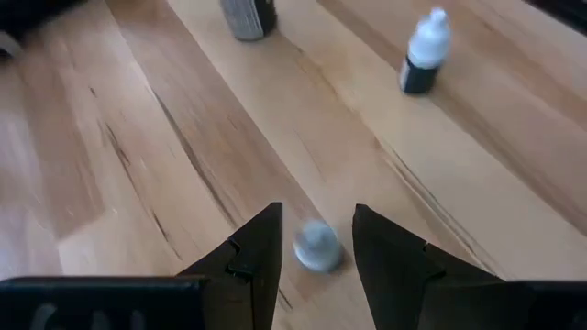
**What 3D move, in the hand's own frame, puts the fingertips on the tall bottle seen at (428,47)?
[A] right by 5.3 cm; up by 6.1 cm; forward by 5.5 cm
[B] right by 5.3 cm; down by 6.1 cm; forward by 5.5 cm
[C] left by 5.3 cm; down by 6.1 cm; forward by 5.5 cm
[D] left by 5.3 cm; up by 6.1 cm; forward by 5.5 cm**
[A] right by 5.3 cm; up by 6.1 cm; forward by 5.5 cm

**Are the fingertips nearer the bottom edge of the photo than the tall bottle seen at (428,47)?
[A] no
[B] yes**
[B] yes

